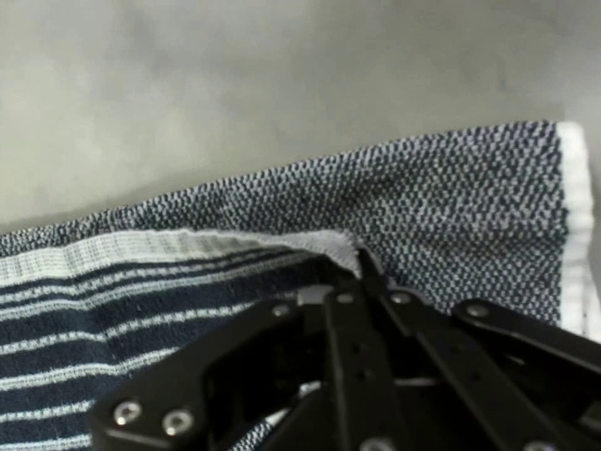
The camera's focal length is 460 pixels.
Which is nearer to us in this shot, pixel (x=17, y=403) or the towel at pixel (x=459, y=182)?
towel at pixel (x=459, y=182)
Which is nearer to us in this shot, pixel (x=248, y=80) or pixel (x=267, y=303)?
pixel (x=267, y=303)
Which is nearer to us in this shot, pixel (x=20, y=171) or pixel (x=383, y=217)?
pixel (x=383, y=217)
